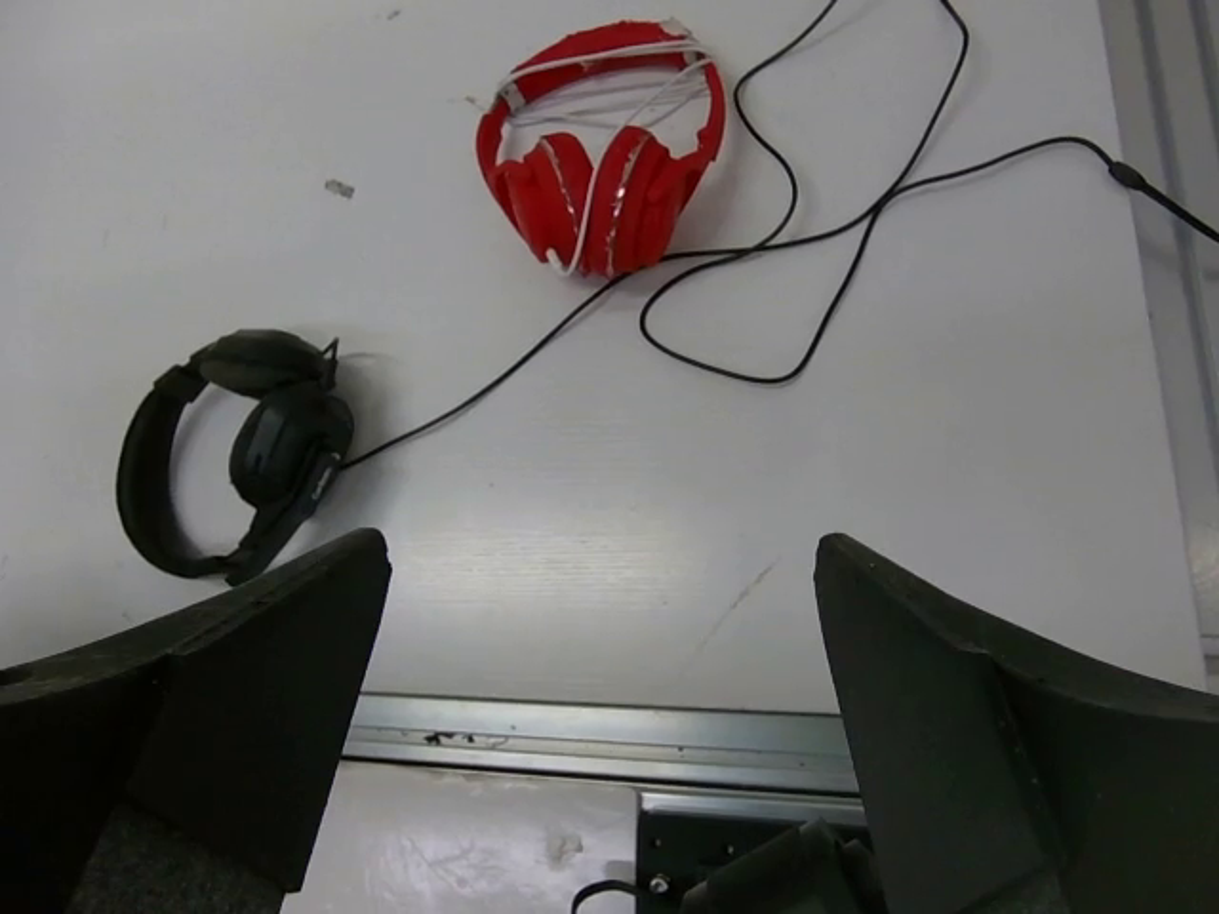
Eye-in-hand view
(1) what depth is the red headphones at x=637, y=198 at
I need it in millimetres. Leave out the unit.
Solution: 444
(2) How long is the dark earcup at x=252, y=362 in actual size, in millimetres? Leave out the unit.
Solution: 87
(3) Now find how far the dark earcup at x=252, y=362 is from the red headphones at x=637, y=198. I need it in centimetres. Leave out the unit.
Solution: 27.3
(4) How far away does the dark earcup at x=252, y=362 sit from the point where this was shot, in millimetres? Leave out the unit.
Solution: 491
